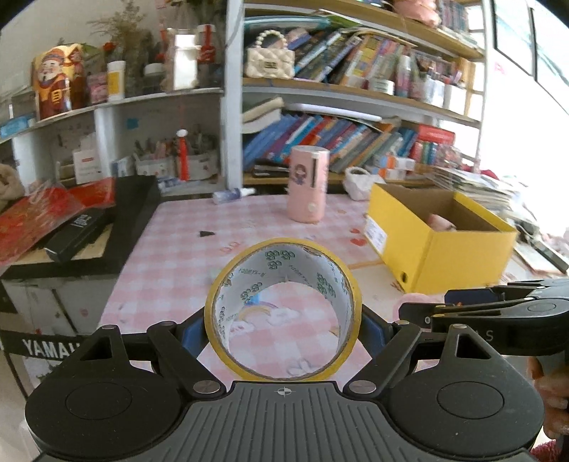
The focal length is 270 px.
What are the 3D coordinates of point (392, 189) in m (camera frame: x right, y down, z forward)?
(0.220, -0.116, 0.512)

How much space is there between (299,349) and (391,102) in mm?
838

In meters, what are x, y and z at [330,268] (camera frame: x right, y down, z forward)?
(0.023, 0.012, 0.140)

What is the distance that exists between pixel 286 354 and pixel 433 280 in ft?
0.837

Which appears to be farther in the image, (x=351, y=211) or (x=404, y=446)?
(x=351, y=211)

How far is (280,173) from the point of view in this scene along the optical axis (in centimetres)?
77.3

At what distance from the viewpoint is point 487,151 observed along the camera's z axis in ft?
3.893

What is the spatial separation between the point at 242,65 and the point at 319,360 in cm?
69.4

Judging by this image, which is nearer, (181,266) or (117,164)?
(181,266)

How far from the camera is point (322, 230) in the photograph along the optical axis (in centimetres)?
57.2

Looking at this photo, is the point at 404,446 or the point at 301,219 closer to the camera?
the point at 404,446

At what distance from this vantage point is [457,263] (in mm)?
359

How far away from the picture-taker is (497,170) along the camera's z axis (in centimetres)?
126.7

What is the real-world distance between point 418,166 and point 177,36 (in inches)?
35.69

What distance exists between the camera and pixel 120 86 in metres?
0.559

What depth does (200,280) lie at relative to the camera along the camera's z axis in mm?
402

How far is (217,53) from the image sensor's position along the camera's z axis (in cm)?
62.3

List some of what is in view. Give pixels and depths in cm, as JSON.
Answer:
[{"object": "yellow tape roll", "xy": [284, 255], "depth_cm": 14.8}]
